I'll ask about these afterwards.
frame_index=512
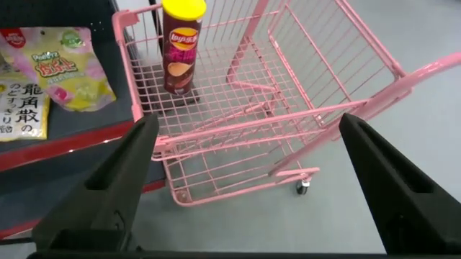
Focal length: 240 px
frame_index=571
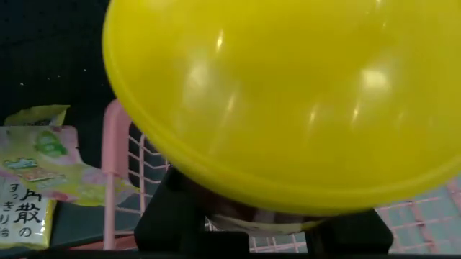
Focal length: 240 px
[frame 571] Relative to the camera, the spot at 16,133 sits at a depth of 27.9 cm.
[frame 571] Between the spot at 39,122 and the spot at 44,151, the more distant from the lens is the spot at 39,122.
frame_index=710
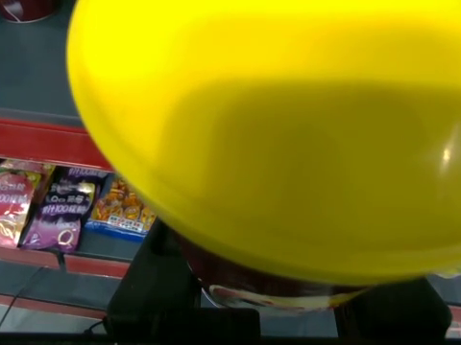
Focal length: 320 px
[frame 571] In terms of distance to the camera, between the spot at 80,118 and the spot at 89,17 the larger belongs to the spot at 80,118.
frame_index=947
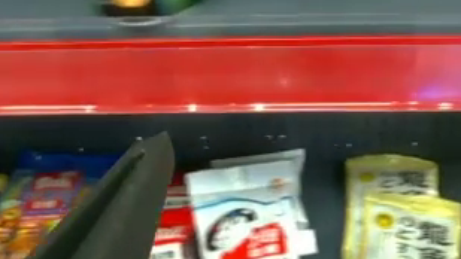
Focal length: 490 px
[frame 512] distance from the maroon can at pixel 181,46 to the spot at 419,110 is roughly 153.1 cm
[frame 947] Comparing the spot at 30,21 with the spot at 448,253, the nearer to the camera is the spot at 30,21.
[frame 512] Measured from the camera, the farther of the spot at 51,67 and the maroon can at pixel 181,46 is the spot at 51,67.
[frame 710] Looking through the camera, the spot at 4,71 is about 32.7 cm away.
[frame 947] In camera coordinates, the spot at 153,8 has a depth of 28.1 cm.
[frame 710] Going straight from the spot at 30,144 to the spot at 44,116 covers 2.8 cm.
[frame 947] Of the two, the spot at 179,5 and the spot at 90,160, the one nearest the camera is the spot at 179,5.
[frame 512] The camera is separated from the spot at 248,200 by 103.1 cm.
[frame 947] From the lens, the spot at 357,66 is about 26.1 cm away.
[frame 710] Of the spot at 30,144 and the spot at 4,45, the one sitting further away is the spot at 4,45.
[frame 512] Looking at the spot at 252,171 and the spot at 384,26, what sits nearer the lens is the spot at 252,171.
